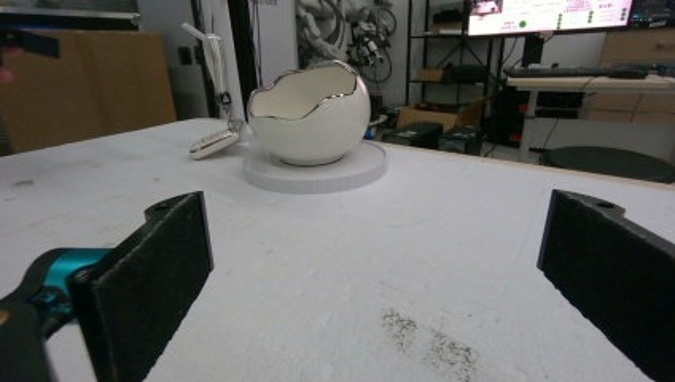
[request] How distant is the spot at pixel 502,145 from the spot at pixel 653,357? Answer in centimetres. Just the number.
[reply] 286.3
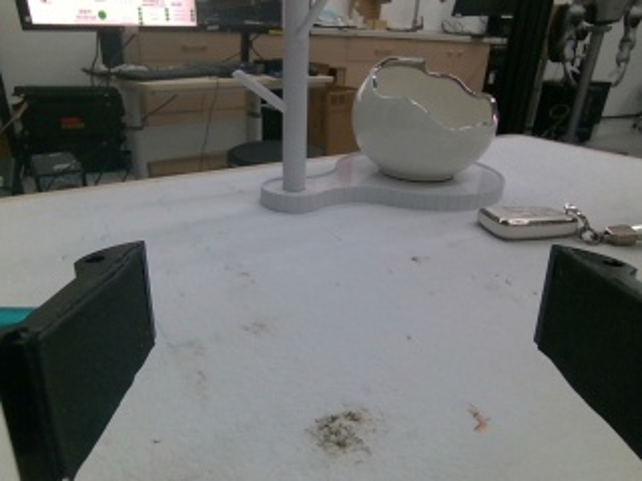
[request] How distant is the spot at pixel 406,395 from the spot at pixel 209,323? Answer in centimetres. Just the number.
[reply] 10.3
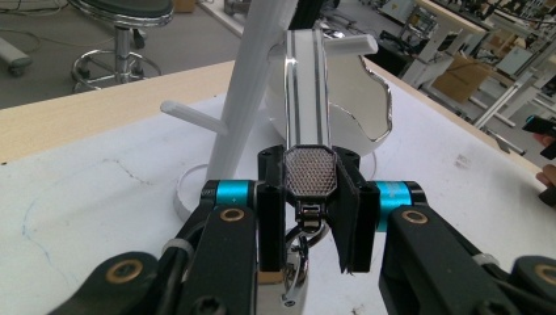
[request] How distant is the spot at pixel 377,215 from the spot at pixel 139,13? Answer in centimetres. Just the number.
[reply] 101.5
